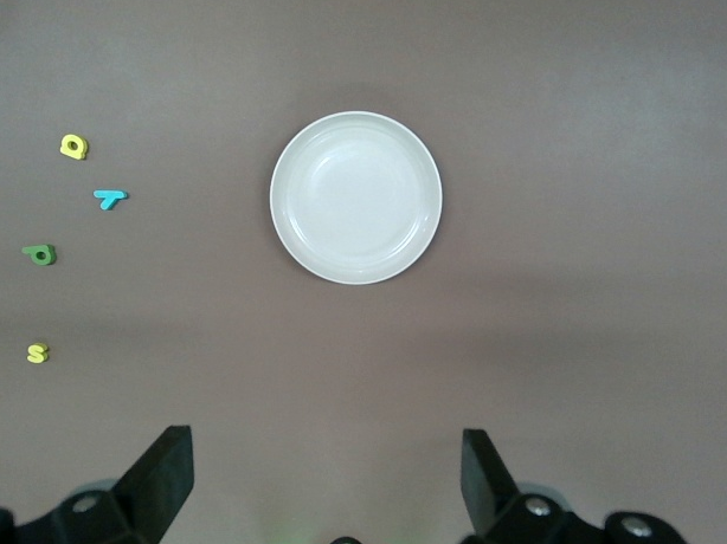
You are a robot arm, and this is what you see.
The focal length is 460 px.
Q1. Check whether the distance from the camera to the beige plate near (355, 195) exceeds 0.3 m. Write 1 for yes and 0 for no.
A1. 1

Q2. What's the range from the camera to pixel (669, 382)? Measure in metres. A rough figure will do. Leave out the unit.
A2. 0.61

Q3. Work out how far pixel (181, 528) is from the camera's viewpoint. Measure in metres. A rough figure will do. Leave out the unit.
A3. 0.65

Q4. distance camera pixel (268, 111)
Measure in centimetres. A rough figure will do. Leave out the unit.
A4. 52

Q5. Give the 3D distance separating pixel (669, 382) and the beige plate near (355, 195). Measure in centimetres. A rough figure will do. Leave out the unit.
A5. 49

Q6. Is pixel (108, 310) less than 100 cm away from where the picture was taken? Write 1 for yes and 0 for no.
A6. 1

